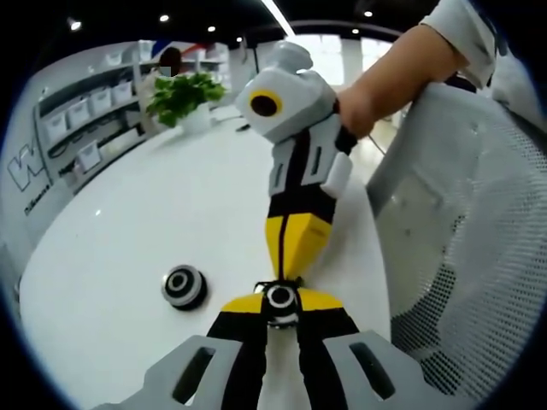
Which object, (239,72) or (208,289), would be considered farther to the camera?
(239,72)

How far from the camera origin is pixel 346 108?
16.1cm

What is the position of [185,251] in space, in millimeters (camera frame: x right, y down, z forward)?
(-106, 48, 186)

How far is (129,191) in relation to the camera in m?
0.34

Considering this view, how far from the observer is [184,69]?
2253 millimetres

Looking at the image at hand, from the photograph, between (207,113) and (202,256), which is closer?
(202,256)

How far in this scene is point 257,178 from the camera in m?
0.30

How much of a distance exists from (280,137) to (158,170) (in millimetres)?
412

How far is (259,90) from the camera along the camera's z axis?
12.1cm

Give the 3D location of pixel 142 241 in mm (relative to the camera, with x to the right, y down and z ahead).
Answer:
(-193, 45, 204)

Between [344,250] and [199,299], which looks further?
[344,250]

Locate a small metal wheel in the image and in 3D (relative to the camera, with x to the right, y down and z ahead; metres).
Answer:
[279, 297], at (0.001, 0.065, 0.124)

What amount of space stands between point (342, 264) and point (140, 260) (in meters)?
0.24

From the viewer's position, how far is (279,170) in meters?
0.17

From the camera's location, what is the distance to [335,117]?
0.417ft

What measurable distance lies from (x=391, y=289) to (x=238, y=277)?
15.2cm

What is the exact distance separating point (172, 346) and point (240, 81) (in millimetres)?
4965

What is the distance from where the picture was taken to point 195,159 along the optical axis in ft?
1.38
